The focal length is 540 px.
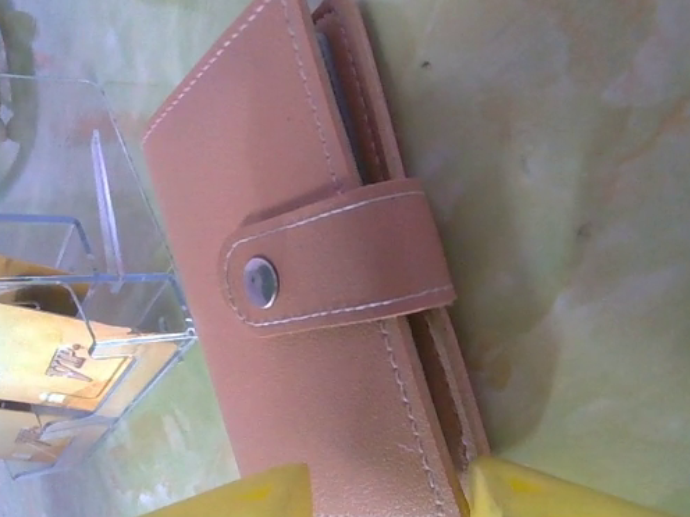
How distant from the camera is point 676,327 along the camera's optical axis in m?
0.073

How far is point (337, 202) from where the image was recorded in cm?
9.2

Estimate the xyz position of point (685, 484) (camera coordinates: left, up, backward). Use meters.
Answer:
(-0.050, -0.033, -0.075)

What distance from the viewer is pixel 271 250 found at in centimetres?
10.2

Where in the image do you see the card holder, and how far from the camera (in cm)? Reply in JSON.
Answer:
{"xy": [319, 259], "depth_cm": 9.5}

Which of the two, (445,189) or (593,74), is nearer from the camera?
(593,74)

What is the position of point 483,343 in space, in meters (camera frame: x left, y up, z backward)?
(-0.025, -0.016, -0.098)

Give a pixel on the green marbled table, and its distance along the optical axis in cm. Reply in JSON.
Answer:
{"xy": [653, 217], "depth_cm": 7.3}

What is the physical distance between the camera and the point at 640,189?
74 millimetres

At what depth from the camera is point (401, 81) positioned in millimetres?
102

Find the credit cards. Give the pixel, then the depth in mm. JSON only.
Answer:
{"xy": [41, 370], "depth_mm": 198}

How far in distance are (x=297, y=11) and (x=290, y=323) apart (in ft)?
0.184

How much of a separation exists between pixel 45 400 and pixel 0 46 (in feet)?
0.583

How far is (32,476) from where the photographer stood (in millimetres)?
409

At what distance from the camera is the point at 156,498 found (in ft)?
0.764

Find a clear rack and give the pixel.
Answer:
[96,245]

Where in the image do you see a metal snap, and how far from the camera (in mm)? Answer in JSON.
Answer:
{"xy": [259, 282], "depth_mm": 105}

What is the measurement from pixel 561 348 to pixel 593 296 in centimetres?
1.1

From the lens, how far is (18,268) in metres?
0.159

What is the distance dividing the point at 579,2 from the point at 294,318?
2.73 inches

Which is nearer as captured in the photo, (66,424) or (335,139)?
(335,139)

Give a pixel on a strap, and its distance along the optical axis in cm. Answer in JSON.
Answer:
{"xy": [347, 266], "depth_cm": 9.2}
